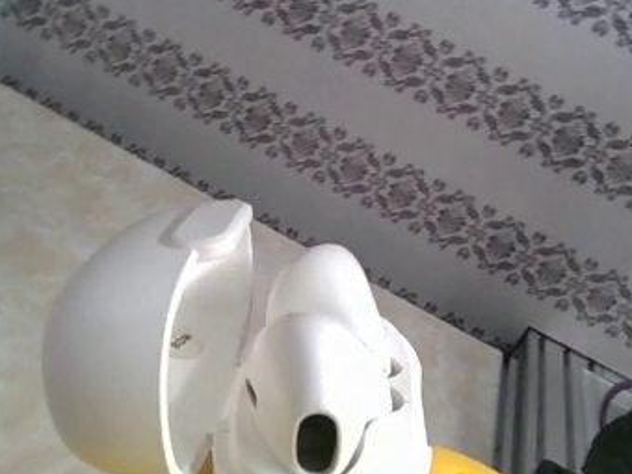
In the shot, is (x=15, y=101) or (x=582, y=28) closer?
(x=582, y=28)

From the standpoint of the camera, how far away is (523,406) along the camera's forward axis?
68.9cm

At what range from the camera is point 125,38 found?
0.81 meters

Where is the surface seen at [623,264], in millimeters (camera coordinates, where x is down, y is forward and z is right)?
(29, 754, 316)

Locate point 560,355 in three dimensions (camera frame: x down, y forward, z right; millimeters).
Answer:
(127, 787, 262)

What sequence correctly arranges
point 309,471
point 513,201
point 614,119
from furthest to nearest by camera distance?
point 513,201 → point 614,119 → point 309,471

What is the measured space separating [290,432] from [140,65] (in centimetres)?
81.0

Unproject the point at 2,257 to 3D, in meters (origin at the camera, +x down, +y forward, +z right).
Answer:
(0.016, 0.566, -0.244)

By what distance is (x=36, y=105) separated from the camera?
0.78 meters

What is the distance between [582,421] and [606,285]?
0.15 meters

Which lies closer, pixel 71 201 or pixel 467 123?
pixel 71 201

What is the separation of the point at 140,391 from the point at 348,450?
19 millimetres

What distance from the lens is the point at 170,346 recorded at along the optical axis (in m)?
0.07

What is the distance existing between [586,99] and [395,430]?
0.70 m

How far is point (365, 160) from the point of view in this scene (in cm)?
78.8

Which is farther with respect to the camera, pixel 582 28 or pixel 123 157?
pixel 123 157

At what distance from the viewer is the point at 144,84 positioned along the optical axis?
829 millimetres

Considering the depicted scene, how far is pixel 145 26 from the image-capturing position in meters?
0.80

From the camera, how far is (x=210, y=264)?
79 mm

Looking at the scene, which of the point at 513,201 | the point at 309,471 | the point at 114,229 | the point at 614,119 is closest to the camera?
the point at 309,471

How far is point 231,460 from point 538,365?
73.4 cm

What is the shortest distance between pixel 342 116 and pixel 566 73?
0.742 ft

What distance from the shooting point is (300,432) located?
64mm
